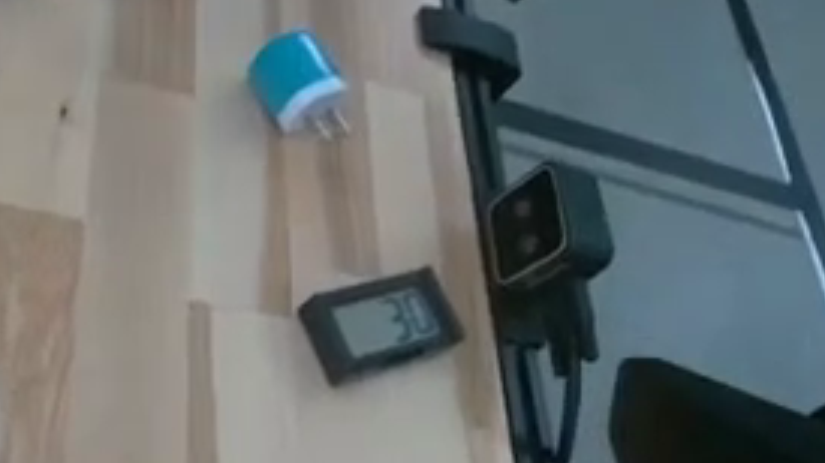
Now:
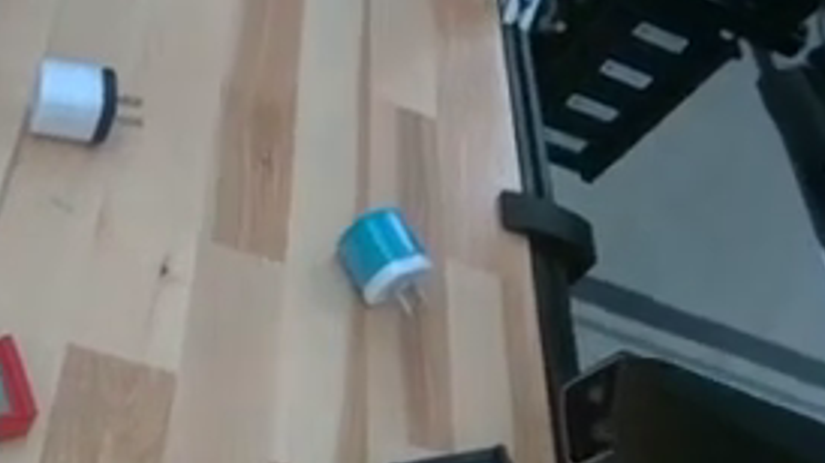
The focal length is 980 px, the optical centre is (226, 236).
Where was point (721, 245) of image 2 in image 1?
[650, 63]
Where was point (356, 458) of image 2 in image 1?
[279, 290]
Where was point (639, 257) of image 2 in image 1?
[564, 81]
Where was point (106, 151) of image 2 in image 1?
out of view
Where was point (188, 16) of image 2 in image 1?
out of view
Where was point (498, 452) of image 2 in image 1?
[425, 274]
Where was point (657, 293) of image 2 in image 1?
[589, 116]
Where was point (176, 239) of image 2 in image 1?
[74, 78]
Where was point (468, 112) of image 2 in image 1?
out of view
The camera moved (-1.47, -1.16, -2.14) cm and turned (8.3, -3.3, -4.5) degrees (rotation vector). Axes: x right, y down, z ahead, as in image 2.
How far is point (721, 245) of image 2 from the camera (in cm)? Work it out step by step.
In image 1: (650, 63)
Lens distortion: small
Without the rotation = (650, 63) rotated by (-8.3, 3.3, 4.5) degrees = (720, 240)
Shift in y = 240 - 245 = -5 px, too small to triangulate
Estimated depth: about 212.6 cm
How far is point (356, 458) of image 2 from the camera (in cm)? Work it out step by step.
In image 1: (279, 290)
Lens distortion: small
Without the rotation = (279, 290) rotated by (-8.3, 3.3, 4.5) degrees = (327, 441)
Shift in x = 327 - 356 = -29 px
Pixels from centre = 327 - 226 = 101 px
Depth = (focal length * move right - pixels from centre * move ahead) / shift = (980 * (-1.47) - 101 * (-2.14)) / (-29) = (-1440.6 - (-216.14)) / (-29) = -1224.46 / (-29) = 42.2 cm
